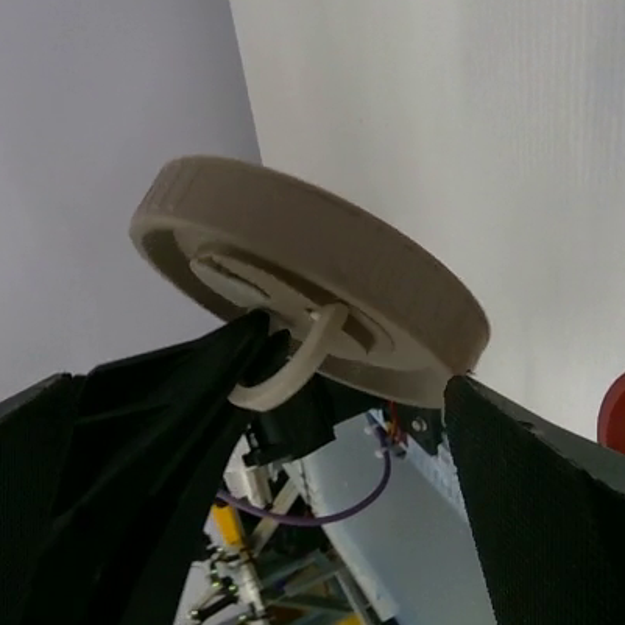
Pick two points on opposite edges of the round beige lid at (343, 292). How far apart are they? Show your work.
True span ≈ 9.2 cm
Edges: (152, 188), (474, 363)
Apparent span = √((474 - 152)² + (363 - 188)²) = 366 px
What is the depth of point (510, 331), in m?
0.384
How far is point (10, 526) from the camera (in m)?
0.109
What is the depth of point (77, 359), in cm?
81.2
